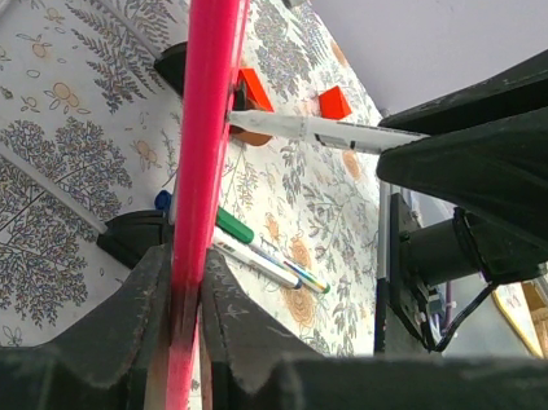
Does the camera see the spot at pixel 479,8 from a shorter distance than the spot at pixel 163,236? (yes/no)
no

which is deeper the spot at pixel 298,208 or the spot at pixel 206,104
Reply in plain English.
The spot at pixel 298,208, by depth.

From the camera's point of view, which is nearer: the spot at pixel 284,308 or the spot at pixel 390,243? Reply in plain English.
Closer: the spot at pixel 284,308

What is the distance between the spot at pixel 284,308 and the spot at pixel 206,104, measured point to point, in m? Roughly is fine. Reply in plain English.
0.31 m or so.

